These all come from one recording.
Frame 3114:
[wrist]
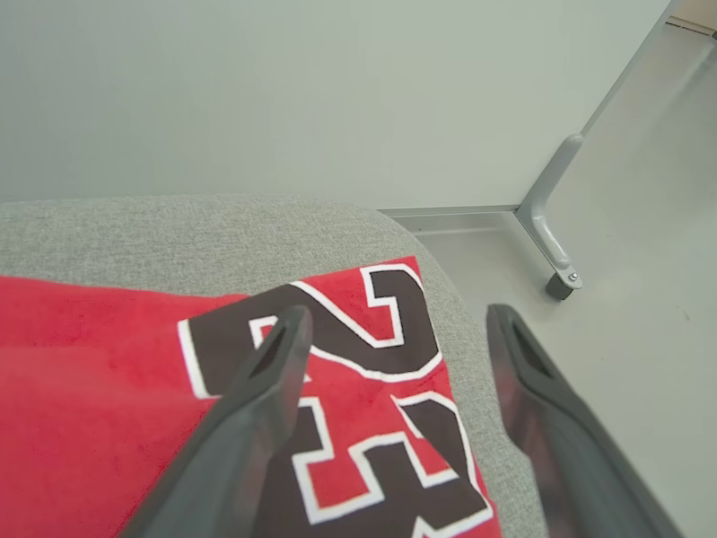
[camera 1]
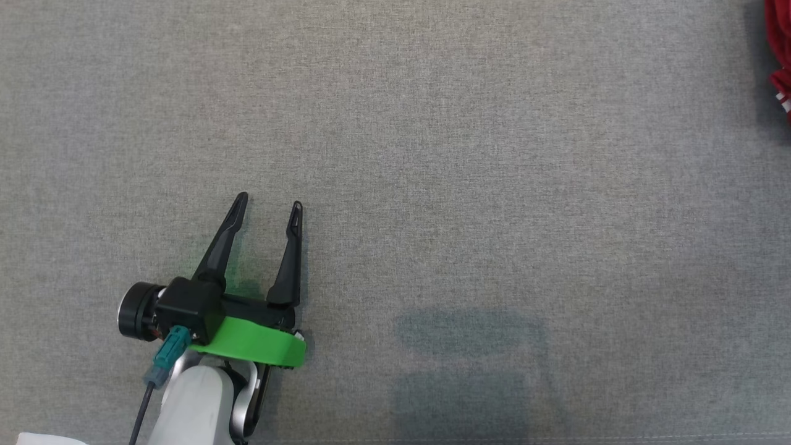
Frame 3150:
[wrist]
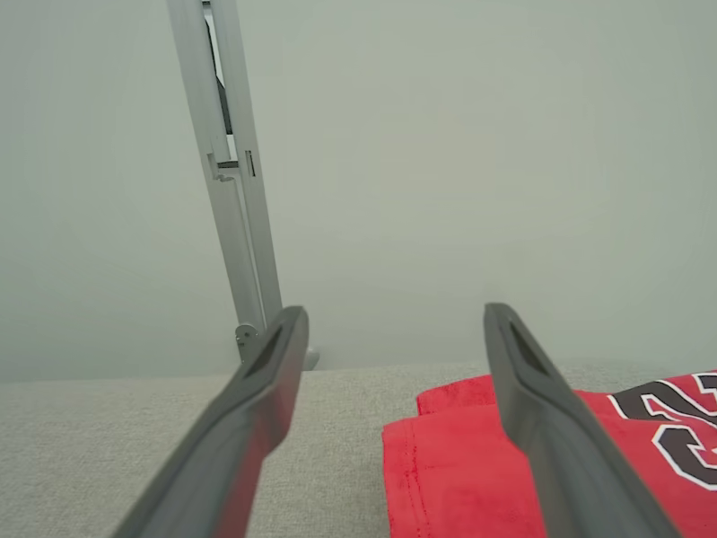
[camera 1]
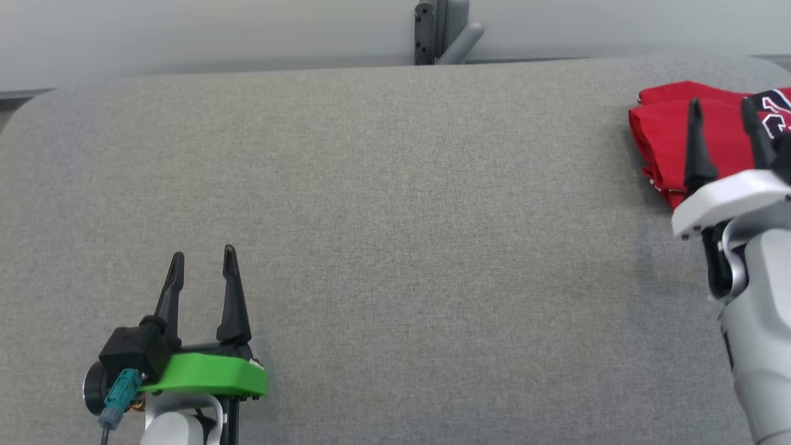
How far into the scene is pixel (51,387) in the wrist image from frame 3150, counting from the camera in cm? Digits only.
41.5
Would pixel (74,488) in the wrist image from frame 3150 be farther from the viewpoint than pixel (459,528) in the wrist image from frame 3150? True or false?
True.
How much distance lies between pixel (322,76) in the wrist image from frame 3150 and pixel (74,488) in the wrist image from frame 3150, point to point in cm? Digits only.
49.4
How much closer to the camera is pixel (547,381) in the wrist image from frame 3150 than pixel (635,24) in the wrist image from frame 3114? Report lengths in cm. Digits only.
55.6
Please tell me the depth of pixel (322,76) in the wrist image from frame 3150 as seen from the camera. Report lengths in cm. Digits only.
56.4
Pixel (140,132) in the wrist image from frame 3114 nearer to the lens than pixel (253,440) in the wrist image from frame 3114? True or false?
False.
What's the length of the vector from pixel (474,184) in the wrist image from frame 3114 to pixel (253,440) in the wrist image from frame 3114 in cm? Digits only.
75.6
